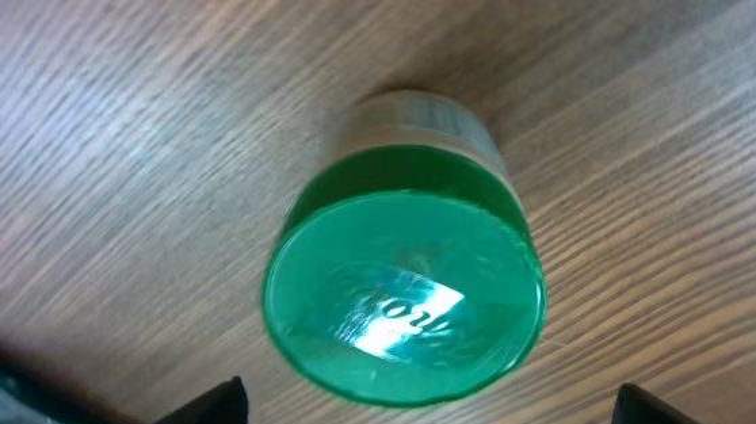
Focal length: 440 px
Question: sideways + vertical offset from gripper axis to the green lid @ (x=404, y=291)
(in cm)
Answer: left 0.5cm, up 2.1cm

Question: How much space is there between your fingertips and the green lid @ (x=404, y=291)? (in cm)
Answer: 2.5cm

